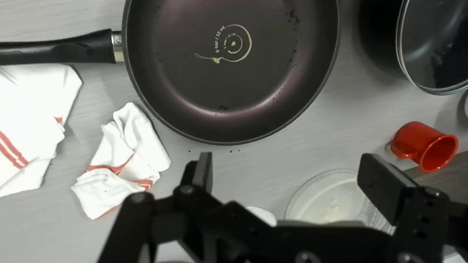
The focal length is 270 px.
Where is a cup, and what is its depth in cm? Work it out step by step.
Position in the image: (421, 144)
Opposite edges: (397, 132), (451, 159)
Apparent span = sqrt((451 - 397)^2 + (159 - 132)^2) = 60 px
Actual span: about 12.8 cm
Depth = focal length * actual span / apparent span = 270 * 12.8 / 60 = 57.6 cm
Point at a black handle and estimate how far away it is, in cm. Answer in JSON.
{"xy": [86, 48], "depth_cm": 32.2}
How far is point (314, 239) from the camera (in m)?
0.09
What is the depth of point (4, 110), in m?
0.36
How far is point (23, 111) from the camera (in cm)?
36.8
